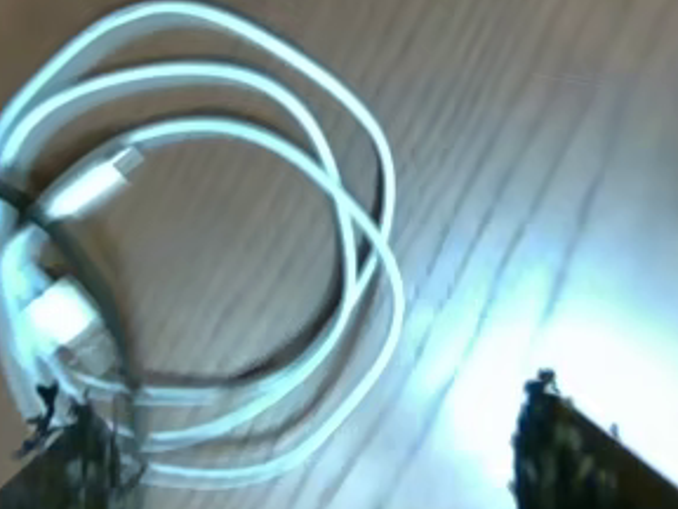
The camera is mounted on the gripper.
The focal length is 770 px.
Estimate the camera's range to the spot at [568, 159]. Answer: That's 20.0 cm.
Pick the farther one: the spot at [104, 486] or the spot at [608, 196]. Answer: The farther one is the spot at [608, 196].
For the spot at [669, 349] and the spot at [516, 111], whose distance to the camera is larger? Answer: The spot at [669, 349], I'd say.
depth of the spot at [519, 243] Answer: 20.7 cm from the camera.
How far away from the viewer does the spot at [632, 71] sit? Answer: The depth is 19.4 cm.
